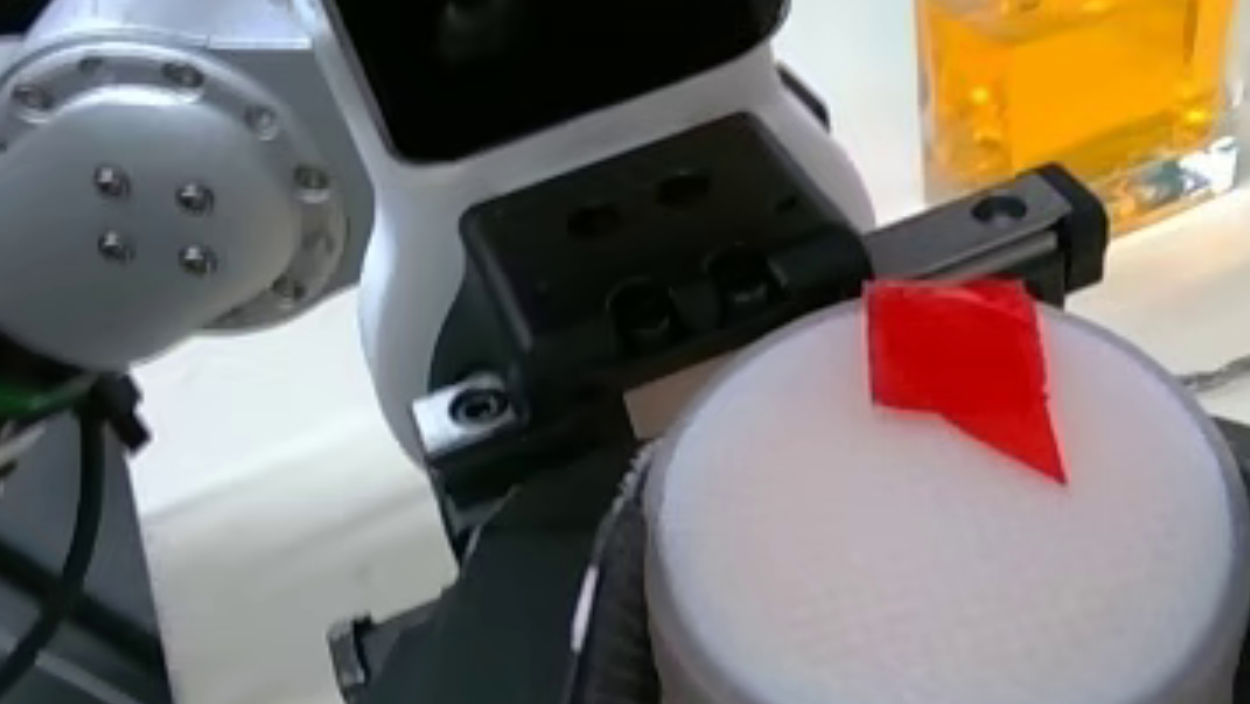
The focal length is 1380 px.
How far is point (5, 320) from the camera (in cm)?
22.2
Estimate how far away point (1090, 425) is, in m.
0.085
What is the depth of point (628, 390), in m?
0.132
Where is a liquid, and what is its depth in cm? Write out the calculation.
Position in the image: (1083, 61)
Edges: (926, 73), (1230, 73)
Size in the image = 1230 − 926 = 304 px
Physical size ≈ 9.5 cm
Distance from the camera = focal length × physical size / size in the image = 1380 × 9.5 / 304 = 43.1 cm
